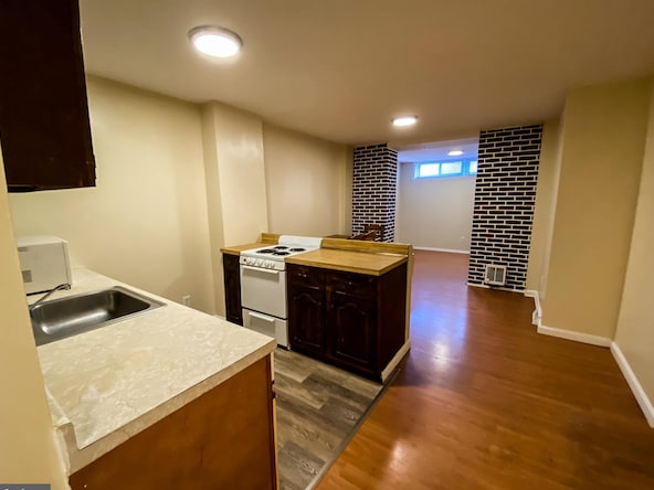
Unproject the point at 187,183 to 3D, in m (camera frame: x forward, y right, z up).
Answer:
(2.80, -1.40, 0.61)

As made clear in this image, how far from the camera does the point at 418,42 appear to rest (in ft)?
5.86

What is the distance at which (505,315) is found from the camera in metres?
3.47

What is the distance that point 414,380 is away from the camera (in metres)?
2.24

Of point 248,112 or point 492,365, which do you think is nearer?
point 492,365

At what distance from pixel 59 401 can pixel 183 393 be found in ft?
0.97

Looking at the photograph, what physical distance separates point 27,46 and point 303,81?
207 cm

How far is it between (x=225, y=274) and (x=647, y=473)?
10.4ft

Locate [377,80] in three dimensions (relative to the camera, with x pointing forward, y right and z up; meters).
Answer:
(2.32, 0.40, 1.33)

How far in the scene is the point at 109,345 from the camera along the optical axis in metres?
0.97

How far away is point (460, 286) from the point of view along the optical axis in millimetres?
4586

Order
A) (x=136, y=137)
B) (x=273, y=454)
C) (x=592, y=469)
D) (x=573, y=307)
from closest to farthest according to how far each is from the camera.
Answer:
(x=273, y=454) → (x=592, y=469) → (x=136, y=137) → (x=573, y=307)

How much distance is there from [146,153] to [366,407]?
2.72m

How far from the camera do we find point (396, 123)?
358 centimetres

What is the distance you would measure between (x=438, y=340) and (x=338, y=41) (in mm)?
2670

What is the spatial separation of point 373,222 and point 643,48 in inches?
142

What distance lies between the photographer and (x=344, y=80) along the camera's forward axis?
231cm

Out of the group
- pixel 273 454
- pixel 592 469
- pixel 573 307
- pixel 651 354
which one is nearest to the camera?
pixel 273 454

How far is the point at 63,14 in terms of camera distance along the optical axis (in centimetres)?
54

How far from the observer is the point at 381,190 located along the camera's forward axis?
5.06 m

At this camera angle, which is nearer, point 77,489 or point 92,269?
point 77,489

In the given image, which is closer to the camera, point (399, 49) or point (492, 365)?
point (399, 49)

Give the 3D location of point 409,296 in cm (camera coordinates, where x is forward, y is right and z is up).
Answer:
(256, 73, -46)
